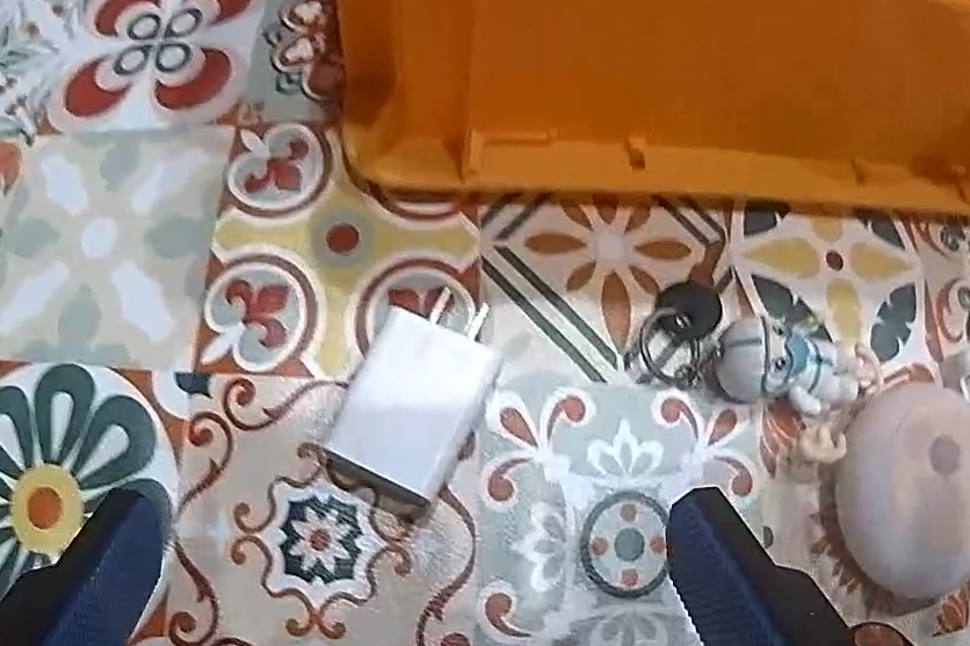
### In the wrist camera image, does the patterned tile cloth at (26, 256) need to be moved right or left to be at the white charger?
right

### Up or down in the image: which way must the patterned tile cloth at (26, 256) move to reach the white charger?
down

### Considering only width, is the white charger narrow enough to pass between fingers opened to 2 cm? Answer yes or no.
no

